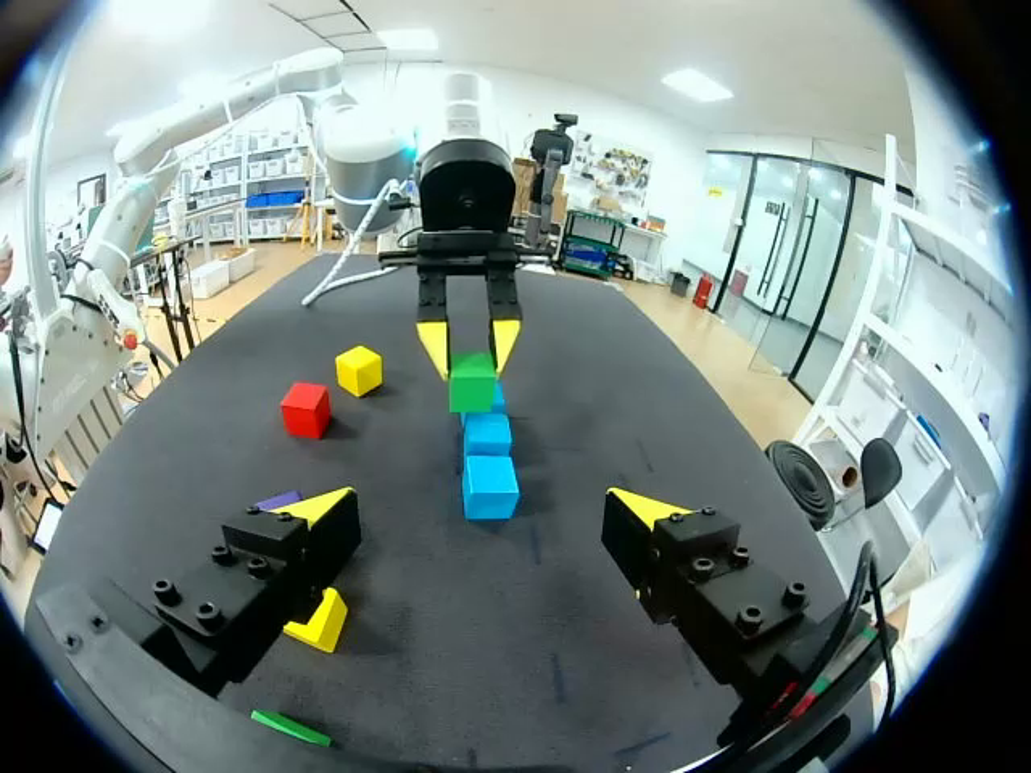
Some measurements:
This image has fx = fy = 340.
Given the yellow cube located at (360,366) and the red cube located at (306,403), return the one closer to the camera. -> The red cube, it seems.
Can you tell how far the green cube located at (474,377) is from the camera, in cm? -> It's roughly 21.6 cm from the lens.
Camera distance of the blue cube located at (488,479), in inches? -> About 7.8 in from the camera.
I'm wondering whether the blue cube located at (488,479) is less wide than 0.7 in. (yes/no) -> No
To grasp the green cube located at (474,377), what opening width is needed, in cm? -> Best guess: 2.9 cm.
